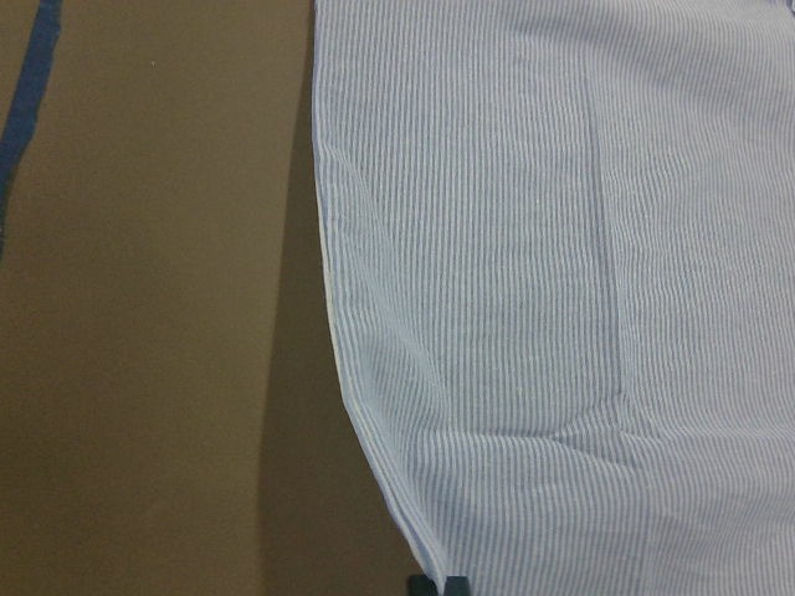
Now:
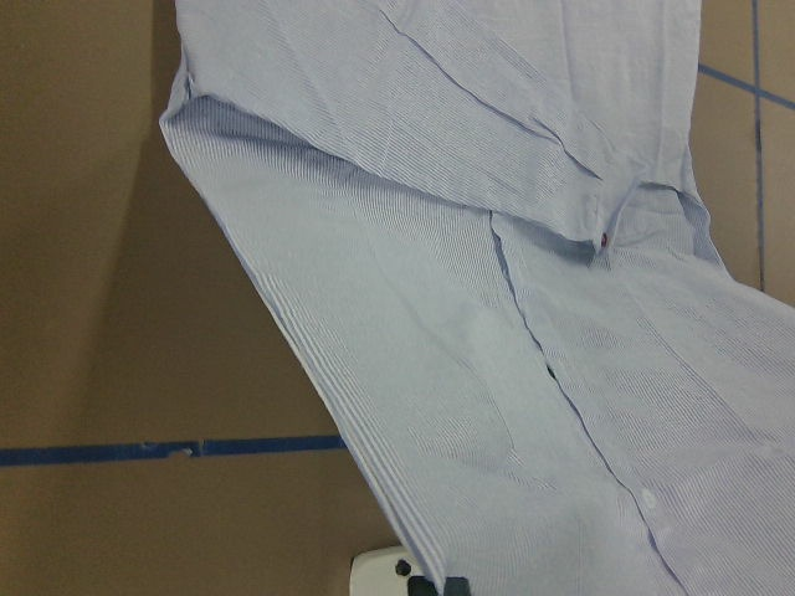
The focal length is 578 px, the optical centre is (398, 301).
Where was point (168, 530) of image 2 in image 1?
out of view
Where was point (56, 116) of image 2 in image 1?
[186, 131]
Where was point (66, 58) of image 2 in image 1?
[205, 52]
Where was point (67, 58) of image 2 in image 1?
[207, 52]
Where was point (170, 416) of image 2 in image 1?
out of view
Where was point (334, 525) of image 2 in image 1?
out of view
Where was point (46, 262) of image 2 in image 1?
[157, 361]
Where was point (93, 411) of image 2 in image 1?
out of view
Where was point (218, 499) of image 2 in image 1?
out of view
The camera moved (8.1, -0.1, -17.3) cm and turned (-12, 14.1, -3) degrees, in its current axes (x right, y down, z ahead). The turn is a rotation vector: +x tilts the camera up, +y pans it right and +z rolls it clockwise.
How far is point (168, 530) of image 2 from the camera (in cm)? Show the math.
In image 1: out of view, so can't triangulate
Estimated depth ≈ 36.5 cm
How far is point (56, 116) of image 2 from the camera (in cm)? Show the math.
In image 1: (186, 131)
Lens distortion: small
Without the rotation = (186, 131) rotated by (12, -14.1, 3) degrees = (-14, -67)
Shift in y = -67 - 116 = -183 px
Pixels from centre = -67 - 301 = -368 px
Depth = (focal length × move down - pixels from centre × move ahead) / shift = (578 × (-0.1) - (-368) × (-17.3)) / (-183) = (-57.8 - 6366.4) / (-183) = -6424.2 / (-183) = 35.1 cm
